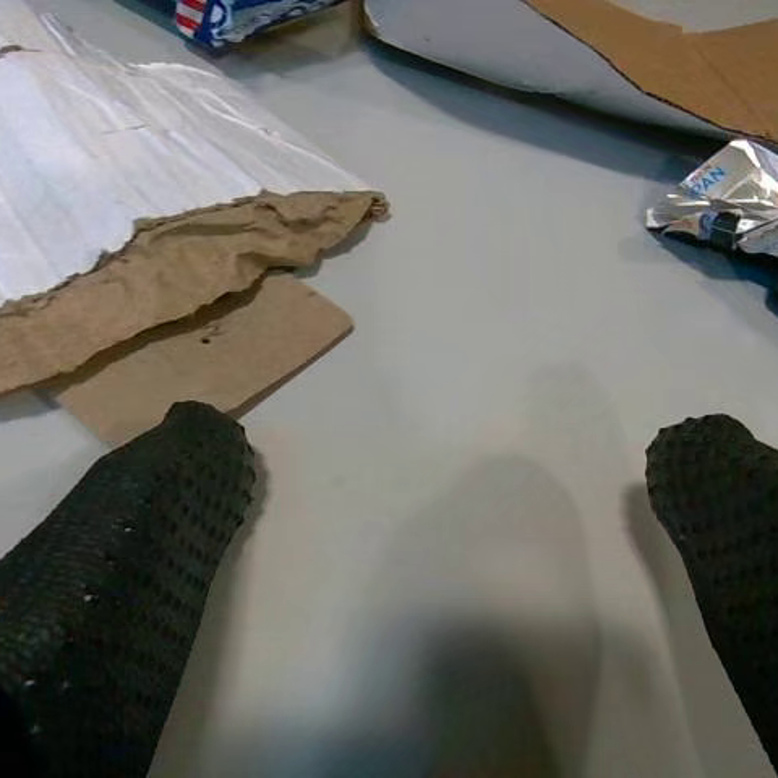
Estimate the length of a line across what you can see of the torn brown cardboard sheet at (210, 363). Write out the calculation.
True span: about 5.2 cm
Edge pixels: (83, 422), (335, 306)
Span in pixels = sqrt((335 - 83)^2 + (422 - 306)^2) = 277 px
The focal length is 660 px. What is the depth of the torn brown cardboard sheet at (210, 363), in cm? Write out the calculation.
Depth = focal length * true span / span in pixels = 660 * 5.2 / 277 = 12.4 cm
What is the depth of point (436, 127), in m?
0.20
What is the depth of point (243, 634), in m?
0.09
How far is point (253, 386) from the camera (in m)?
0.12
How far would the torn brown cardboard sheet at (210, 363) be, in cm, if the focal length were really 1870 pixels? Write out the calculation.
Depth = focal length * true span / span in pixels = 1870 * 5.2 / 277 = 35.1 cm
